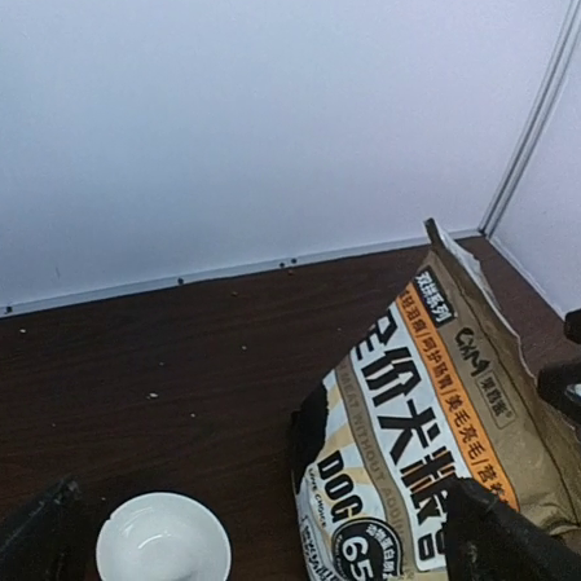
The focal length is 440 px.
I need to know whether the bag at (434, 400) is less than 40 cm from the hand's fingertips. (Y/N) Y
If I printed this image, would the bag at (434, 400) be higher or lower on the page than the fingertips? higher
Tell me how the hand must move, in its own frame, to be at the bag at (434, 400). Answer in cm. 11.7 right; 10.2 down; 15.9 forward
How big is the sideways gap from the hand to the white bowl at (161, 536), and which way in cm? 10.0 left
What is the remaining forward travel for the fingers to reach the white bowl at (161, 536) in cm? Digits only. 16.8
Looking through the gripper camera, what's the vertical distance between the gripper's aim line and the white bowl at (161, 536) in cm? 28.5 down
